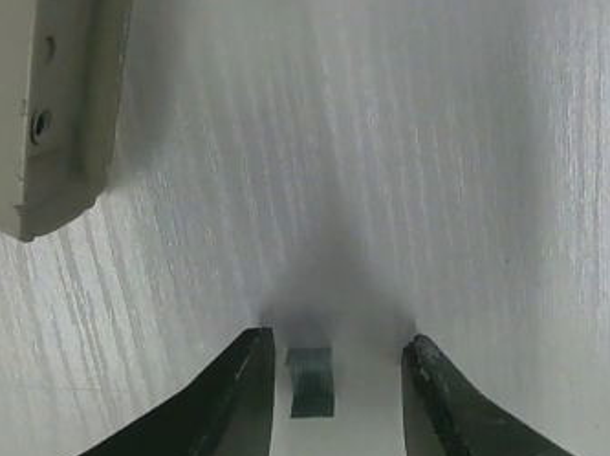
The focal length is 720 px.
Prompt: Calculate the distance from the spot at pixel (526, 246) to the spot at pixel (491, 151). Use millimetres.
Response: 21 millimetres

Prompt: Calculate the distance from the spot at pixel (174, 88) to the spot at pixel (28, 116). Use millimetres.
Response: 34 millimetres

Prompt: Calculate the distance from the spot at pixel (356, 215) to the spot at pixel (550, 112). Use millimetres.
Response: 42 millimetres

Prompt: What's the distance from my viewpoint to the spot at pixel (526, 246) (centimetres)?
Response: 14 centimetres

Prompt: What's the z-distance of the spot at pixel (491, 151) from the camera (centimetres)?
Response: 14 centimetres

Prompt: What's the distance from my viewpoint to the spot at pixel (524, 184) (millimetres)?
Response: 138 millimetres

